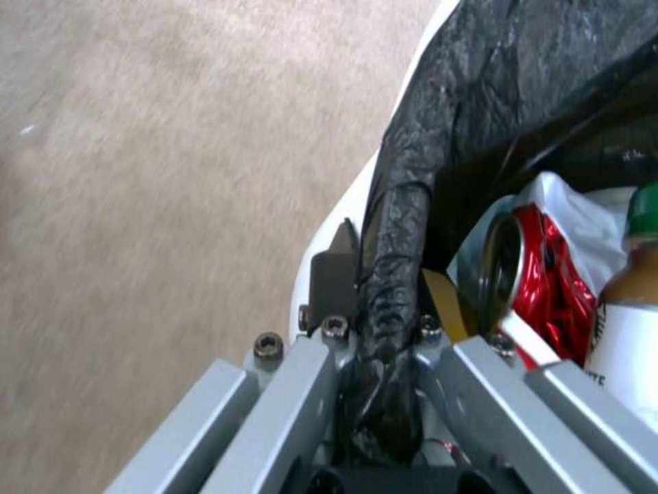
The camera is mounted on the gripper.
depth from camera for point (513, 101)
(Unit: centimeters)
12.7 centimeters
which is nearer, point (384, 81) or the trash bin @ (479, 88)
The trash bin @ (479, 88)
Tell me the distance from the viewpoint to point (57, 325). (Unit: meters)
0.394 meters
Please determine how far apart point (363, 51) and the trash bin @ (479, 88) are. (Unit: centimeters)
69.4 centimeters
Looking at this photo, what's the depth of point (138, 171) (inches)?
19.5 inches
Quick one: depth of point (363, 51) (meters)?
0.754 meters
